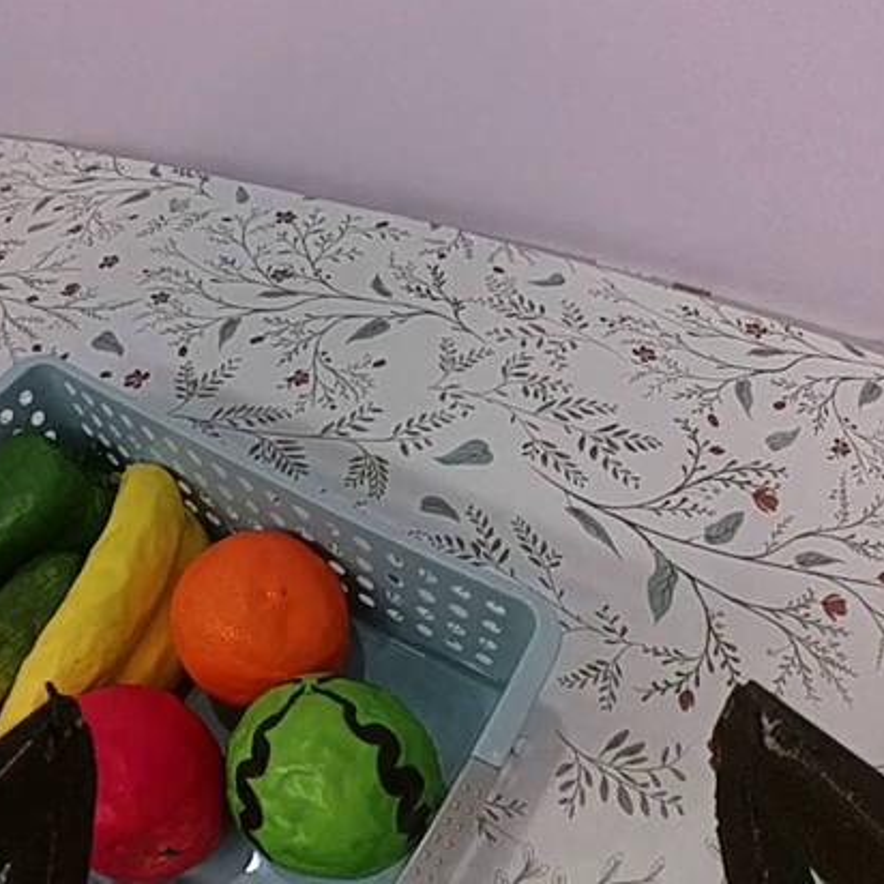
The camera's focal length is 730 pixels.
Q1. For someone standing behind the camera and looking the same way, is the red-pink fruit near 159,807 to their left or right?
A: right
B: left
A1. B: left

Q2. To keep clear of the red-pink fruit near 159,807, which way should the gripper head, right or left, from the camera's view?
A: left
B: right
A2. B: right

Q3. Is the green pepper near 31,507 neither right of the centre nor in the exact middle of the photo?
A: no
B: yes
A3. B: yes

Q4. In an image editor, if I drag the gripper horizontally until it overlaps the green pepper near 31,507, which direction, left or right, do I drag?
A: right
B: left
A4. B: left

